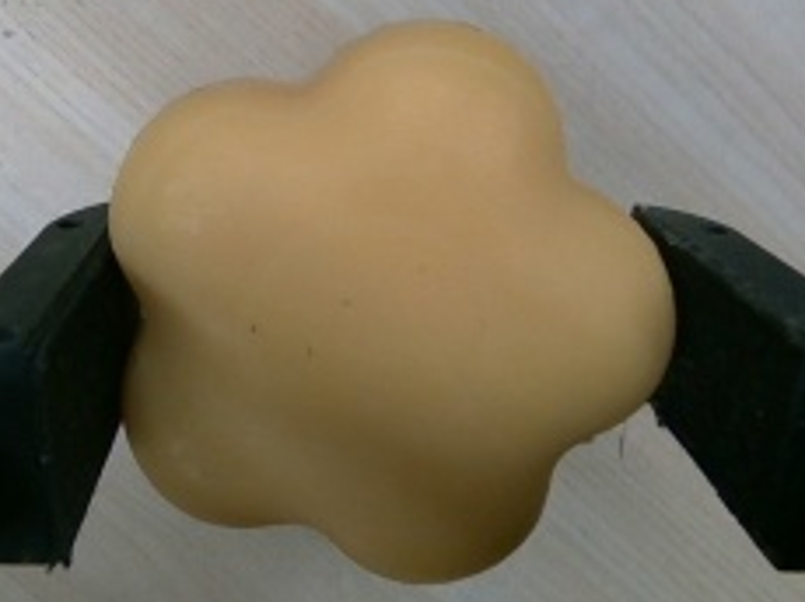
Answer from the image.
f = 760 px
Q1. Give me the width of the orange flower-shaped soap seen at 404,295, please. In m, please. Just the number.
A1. 0.055

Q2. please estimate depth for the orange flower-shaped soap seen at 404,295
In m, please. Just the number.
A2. 0.068

